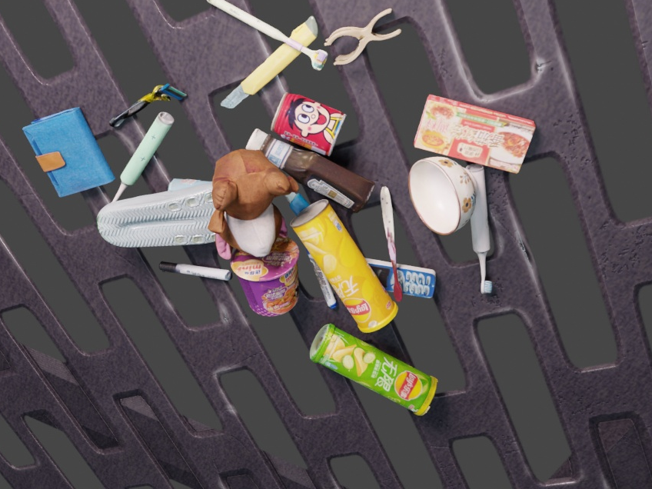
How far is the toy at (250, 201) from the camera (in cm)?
104.1
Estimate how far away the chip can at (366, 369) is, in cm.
120.8
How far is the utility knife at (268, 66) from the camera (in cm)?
100.9
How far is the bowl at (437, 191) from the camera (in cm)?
101.2
